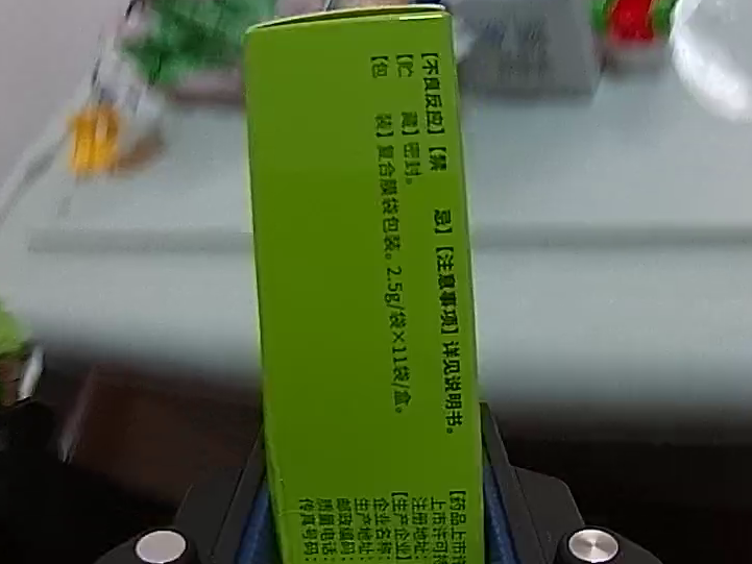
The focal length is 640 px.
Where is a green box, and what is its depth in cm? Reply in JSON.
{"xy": [354, 111], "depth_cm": 8.3}
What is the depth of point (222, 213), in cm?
33.0
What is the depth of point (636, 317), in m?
0.213
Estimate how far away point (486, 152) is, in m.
0.291
